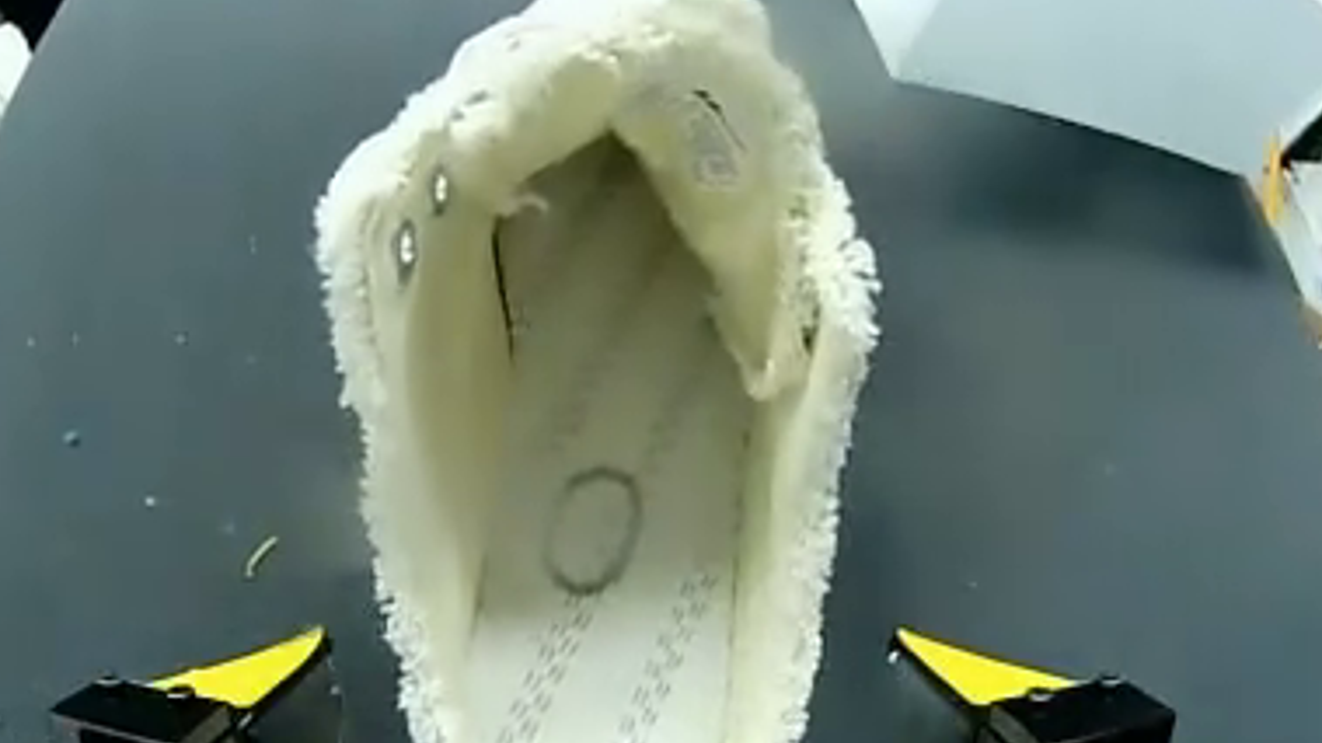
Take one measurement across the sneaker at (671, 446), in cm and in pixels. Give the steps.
Actual size ≈ 8.0 cm
Edges: (362, 502), (853, 414)
Size in the image = √((853 - 362)² + (502 - 414)²) = 499 px
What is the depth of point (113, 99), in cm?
22.1
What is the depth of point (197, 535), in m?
0.169
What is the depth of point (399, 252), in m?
0.111
